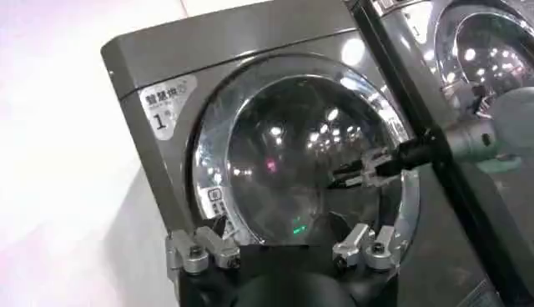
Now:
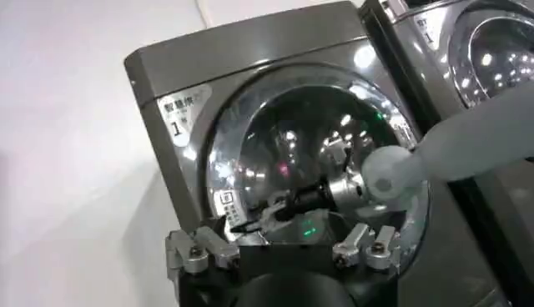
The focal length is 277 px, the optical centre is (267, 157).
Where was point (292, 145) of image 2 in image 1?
[279, 140]
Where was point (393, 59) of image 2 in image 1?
[381, 52]
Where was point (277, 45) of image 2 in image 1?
[264, 35]
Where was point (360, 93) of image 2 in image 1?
[349, 85]
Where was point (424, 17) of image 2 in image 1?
[411, 10]
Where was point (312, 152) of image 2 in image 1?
[300, 147]
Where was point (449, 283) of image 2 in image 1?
[440, 275]
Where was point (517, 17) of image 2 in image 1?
[498, 12]
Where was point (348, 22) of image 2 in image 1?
[336, 14]
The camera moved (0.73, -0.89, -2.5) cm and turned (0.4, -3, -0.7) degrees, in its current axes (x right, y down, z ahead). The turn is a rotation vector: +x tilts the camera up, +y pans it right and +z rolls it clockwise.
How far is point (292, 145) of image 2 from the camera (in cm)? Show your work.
Match in image 1: (279, 140)
Lens distortion: small
With the camera's turn undone = (279, 140) rotated by (-0.4, 3, 0.7) degrees = (294, 142)
Shift in y = 142 - 145 = -3 px, too small to triangulate
Estimated depth ≈ 67.1 cm
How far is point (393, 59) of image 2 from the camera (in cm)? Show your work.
Match in image 1: (381, 52)
Lens distortion: small
With the camera's turn undone = (381, 52) rotated by (-0.4, 3, 0.7) degrees = (399, 53)
Shift in x = 399 - 393 = 6 px, too small to triangulate
Estimated depth ≈ 84.6 cm
